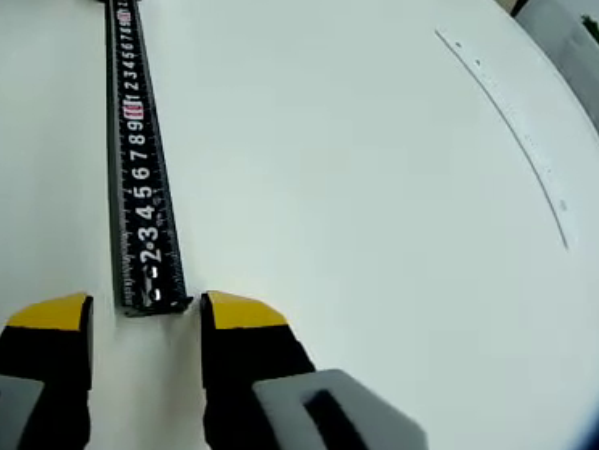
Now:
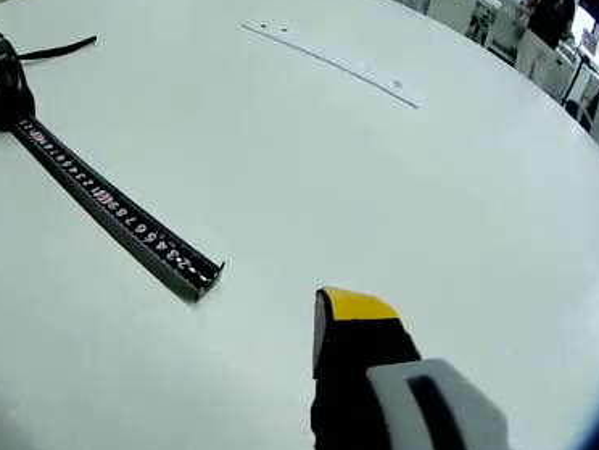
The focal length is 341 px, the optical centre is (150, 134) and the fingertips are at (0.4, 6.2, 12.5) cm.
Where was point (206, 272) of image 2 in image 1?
[166, 290]
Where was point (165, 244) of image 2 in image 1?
[151, 213]
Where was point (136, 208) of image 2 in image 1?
[156, 144]
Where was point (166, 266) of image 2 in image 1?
[123, 244]
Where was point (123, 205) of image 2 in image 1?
[146, 132]
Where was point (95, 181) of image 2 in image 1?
[142, 88]
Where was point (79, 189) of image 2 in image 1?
[115, 87]
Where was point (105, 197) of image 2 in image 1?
[135, 111]
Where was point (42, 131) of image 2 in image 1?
[133, 13]
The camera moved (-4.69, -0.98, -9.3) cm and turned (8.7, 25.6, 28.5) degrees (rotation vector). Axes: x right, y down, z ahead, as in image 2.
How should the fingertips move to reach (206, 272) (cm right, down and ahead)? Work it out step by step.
Same point in image 1: (166, 290)
Lens distortion: significant, but it mostly cancels in the depth
Without the rotation = (166, 290) rotated by (-8.7, -25.6, -28.5) degrees = (107, 371)
Shift in x = 107 - 206 = -99 px
Pixels from centre = 107 - 150 = -43 px
Depth = (focal length * move right - pixels from centre * move ahead) / shift = (341 * (-4.69) - (-43) * (-9.3)) / (-99) = (-1599.29 - 399.9) / (-99) = -1999.19 / (-99) = 20.2 cm
Right of the camera ~ 3.5 cm
Down from the camera ~ 8.7 cm
Offset = (right, down, depth) - fingertips = (3.5, 8.7, 20.2) - (0.4, 6.2, 12.5) = (3.1, 2.5, 7.7) cm
Between the fingers? no
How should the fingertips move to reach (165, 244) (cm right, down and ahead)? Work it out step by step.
Same point in image 1: (151, 213)
Lens distortion: small
Without the rotation = (151, 213) rotated by (-8.7, -25.6, -28.5) degrees = (50, 306)
Shift in x = 50 - 165 = -115 px
Pixels from centre = 50 - 150 = -100 px
Depth = (focal length * move right - pixels from centre * move ahead) / shift = (341 * (-4.69) - (-100) * (-9.3)) / (-115) = (-1599.29 - 930) / (-115) = -2529.29 / (-115) = 22.0 cm
Right of the camera ~ 1.0 cm
Down from the camera ~ 7.3 cm
Offset = (right, down, depth) - fingertips = (1.0, 7.3, 22.0) - (0.4, 6.2, 12.5) = (0.6, 1.1, 9.5) cm
Between the fingers? no
